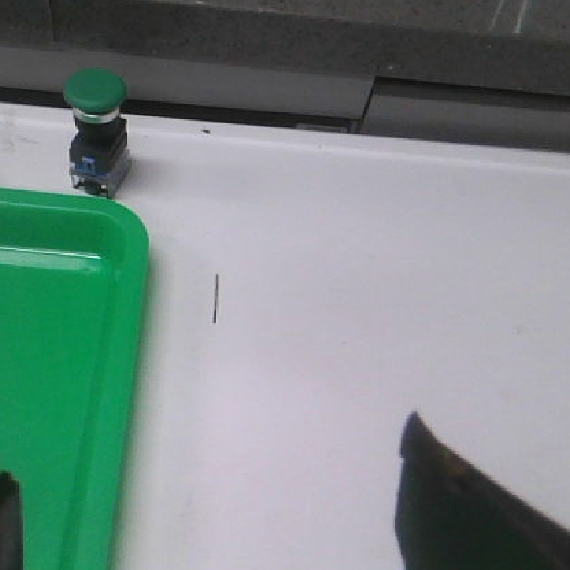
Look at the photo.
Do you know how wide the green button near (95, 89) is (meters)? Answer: approx. 0.036 m
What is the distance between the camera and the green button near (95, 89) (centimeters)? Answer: approx. 40.4 cm
